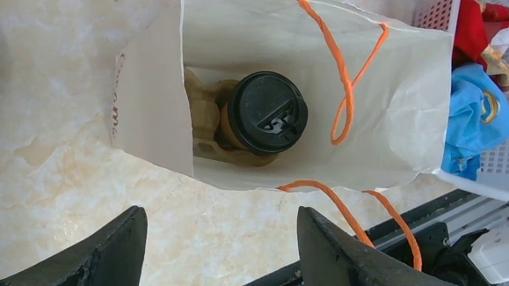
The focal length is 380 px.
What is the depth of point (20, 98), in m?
0.410
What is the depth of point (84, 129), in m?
0.440
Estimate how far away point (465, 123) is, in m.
0.551
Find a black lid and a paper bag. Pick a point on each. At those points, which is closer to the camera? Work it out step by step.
Black lid: at (267, 108), depth ≈ 39.6 cm
Paper bag: at (238, 31), depth ≈ 33.2 cm
Compare the depths: 33.2 < 39.6
Answer: paper bag
